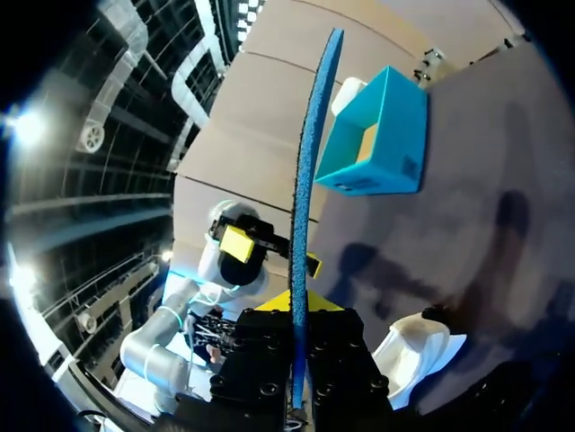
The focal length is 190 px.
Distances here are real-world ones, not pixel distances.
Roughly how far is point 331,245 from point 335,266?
0.109m

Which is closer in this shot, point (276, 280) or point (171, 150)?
point (276, 280)

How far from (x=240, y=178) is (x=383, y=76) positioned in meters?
1.425

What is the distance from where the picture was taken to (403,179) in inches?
13.40

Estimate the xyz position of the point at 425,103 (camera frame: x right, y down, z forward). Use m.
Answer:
(0.326, -0.306, 0.342)

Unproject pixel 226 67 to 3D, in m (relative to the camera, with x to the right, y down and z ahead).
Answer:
(-2.423, -5.048, 4.351)

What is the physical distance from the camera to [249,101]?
152.1 cm

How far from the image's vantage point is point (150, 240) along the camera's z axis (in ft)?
15.840

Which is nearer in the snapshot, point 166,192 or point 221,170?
point 221,170

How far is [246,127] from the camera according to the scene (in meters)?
1.638

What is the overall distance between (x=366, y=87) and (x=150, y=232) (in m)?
6.708

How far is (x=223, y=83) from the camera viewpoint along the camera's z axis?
4.562 feet

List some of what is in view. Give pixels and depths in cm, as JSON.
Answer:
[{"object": "insole", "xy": [310, 172], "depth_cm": 7.6}]

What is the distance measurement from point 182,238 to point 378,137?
6.714ft

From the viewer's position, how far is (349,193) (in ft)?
2.050

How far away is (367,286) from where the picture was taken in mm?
417

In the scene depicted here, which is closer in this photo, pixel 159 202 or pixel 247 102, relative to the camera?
pixel 247 102

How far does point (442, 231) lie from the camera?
0.863 ft
